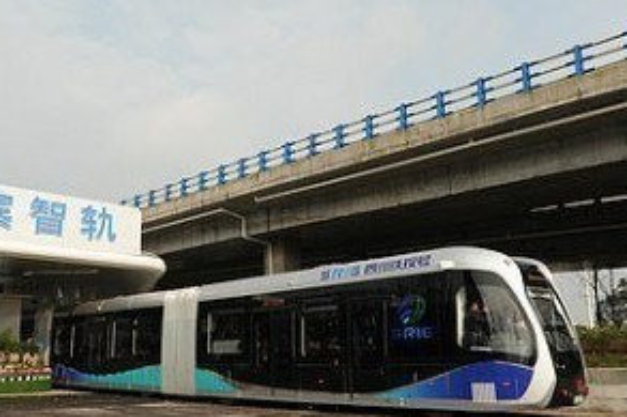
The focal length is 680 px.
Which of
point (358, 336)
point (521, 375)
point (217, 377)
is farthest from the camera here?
point (217, 377)

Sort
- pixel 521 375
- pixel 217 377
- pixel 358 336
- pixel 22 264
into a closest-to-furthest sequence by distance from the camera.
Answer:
pixel 521 375 < pixel 358 336 < pixel 217 377 < pixel 22 264

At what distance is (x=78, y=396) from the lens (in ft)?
74.8

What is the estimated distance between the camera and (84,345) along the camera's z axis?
25.4m

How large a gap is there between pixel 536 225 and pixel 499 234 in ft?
5.55

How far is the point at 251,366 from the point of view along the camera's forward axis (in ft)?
60.6

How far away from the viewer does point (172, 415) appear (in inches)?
606

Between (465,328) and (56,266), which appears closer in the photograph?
(465,328)

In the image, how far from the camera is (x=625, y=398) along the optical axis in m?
17.9

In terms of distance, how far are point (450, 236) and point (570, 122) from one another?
11401 millimetres

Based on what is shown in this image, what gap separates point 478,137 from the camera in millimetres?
20990

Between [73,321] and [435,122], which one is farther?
[73,321]

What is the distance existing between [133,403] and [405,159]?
11.6m

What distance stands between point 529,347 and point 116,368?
15.4 metres

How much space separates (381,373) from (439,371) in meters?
1.59

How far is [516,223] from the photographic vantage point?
90.6 feet

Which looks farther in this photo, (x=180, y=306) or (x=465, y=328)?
(x=180, y=306)

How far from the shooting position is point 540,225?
2777 centimetres

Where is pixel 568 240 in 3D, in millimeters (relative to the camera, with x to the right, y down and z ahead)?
(10448, 1375, 29222)

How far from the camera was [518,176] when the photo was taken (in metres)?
20.9

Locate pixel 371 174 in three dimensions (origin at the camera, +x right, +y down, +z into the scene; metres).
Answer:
(1.96, -1.17, 24.17)

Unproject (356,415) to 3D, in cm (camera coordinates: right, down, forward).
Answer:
(96, 480, 1570)

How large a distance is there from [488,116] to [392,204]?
5.41m
